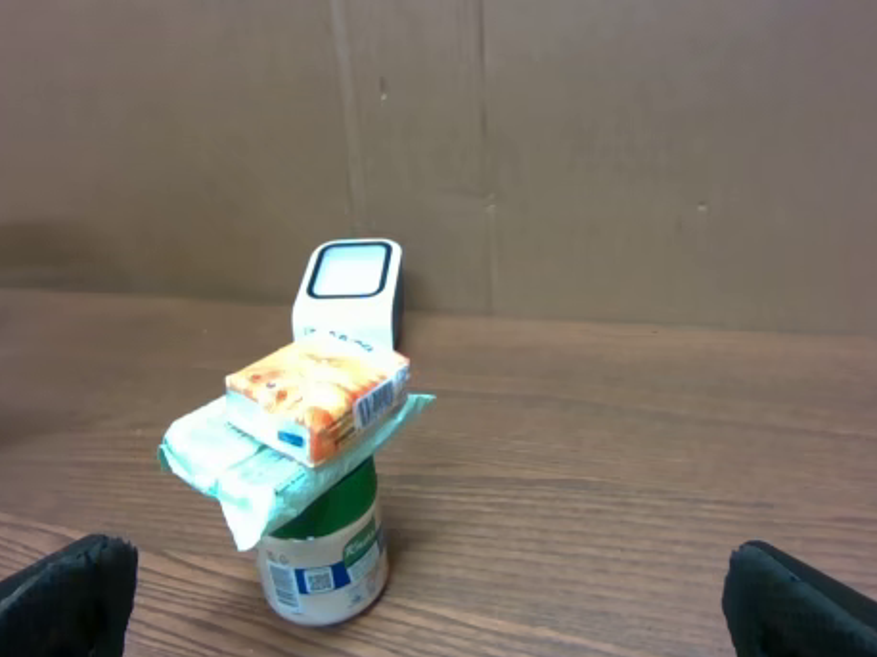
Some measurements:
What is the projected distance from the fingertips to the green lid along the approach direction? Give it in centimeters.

16.0

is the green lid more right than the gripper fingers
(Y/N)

N

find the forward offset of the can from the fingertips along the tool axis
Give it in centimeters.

15.0

